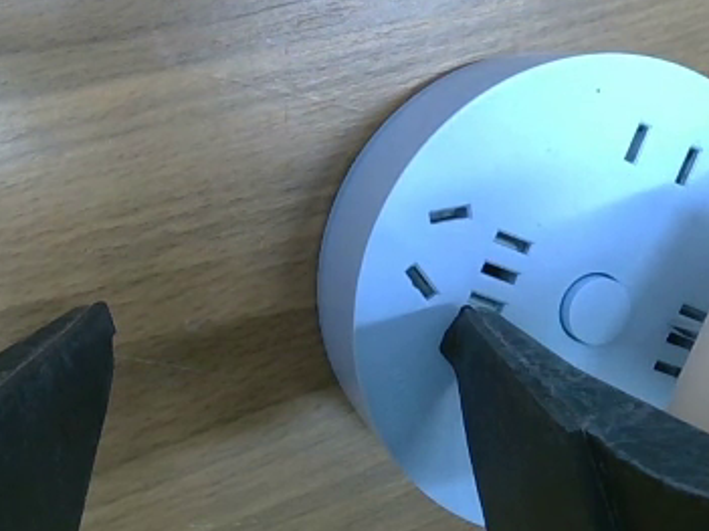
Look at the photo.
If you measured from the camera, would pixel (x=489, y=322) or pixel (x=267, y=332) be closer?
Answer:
pixel (x=489, y=322)
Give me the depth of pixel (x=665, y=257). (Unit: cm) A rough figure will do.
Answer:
16
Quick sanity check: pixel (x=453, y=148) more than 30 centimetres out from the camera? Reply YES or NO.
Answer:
NO.
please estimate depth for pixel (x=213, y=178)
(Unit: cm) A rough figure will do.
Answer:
16
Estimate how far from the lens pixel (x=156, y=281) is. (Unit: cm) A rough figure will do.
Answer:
16
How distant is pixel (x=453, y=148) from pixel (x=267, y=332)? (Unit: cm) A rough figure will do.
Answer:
6
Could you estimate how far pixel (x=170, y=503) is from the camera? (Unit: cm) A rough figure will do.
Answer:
17
